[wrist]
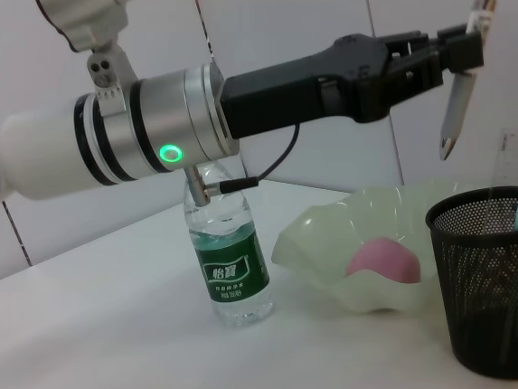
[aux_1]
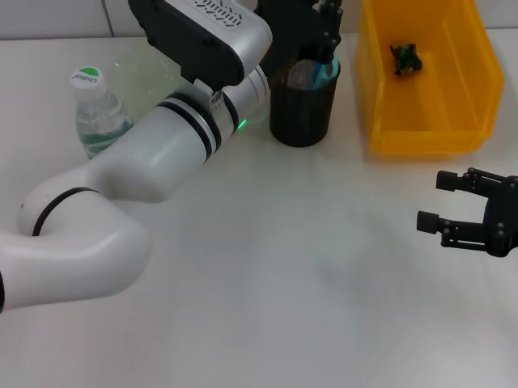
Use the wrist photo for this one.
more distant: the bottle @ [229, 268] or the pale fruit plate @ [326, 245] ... the pale fruit plate
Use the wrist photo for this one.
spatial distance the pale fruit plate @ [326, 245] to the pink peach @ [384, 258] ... 11.8 centimeters
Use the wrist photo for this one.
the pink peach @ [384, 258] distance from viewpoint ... 45.7 centimeters
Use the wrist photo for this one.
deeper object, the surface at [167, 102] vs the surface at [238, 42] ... the surface at [238, 42]
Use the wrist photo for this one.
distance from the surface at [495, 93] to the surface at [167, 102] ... 33.7 centimeters
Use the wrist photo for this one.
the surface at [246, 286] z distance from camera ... 49.2 centimeters
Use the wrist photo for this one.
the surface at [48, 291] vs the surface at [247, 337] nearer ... the surface at [247, 337]
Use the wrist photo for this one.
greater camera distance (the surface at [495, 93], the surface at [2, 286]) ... the surface at [2, 286]
